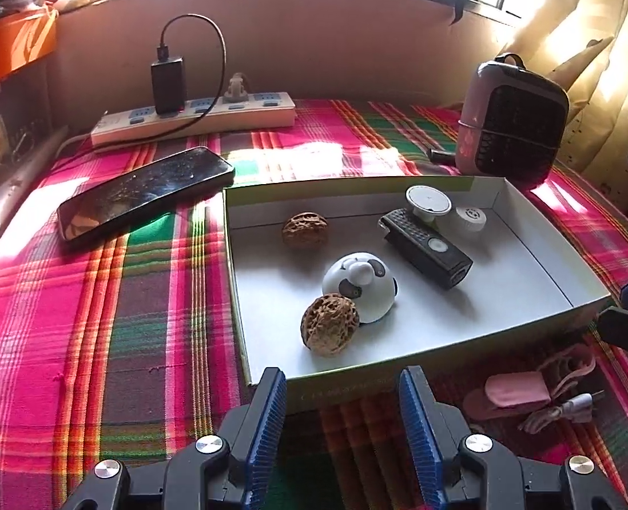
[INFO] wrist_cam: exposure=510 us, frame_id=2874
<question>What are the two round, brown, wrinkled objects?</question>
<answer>They look like walnuts in their shells.</answer>
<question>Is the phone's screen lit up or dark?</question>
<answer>The phone's screen is dark.</answer>
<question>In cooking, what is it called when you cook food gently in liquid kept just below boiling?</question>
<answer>Simmering</answer>
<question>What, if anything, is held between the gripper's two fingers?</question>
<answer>The gripper is not holding anything between its fingers.</answer>
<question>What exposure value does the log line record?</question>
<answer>510 us</answer>
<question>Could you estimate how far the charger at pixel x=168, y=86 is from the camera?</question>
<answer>359 mm.</answer>
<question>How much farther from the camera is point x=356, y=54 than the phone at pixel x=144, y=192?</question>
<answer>249 mm.</answer>
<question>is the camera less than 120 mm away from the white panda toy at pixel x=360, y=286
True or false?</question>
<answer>False.</answer>
